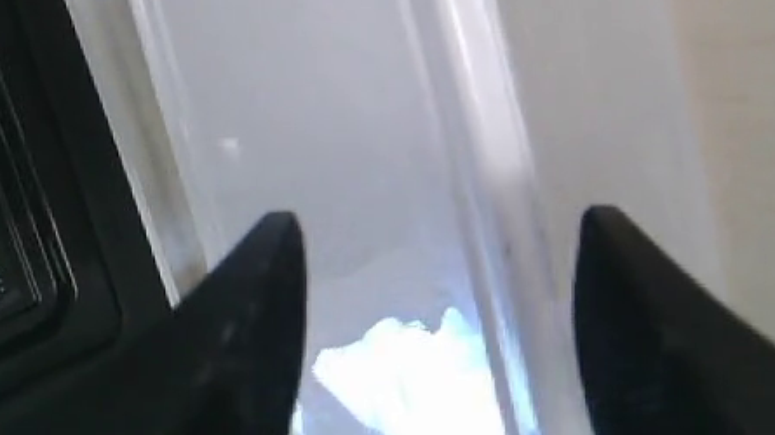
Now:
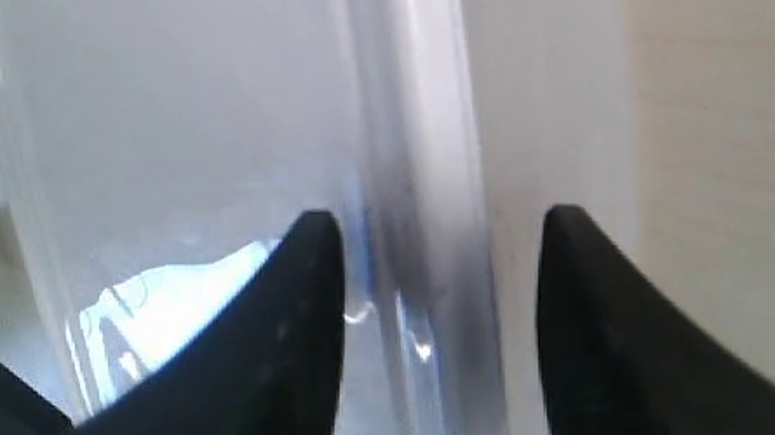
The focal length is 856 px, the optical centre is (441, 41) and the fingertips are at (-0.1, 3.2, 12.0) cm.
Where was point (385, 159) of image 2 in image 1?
[465, 181]
